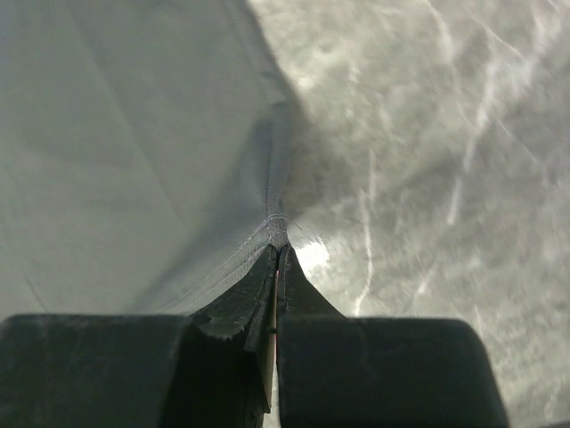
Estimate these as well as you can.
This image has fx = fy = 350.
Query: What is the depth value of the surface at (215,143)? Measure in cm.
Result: 20.2
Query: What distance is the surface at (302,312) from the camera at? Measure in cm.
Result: 8.0
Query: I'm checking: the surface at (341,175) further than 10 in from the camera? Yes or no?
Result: No.
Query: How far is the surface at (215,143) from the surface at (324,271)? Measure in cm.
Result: 9.8
